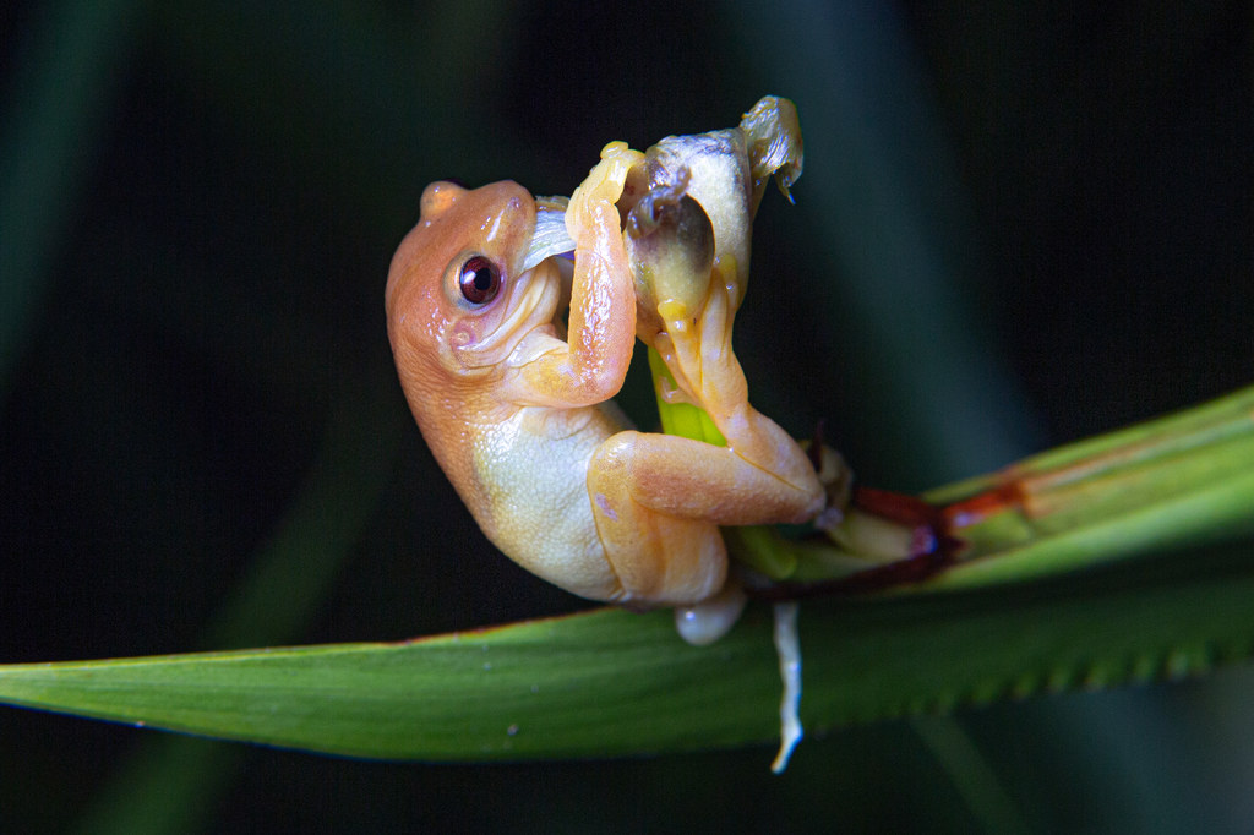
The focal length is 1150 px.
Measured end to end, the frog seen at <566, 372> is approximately 25 mm.
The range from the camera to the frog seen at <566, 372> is 57 mm.
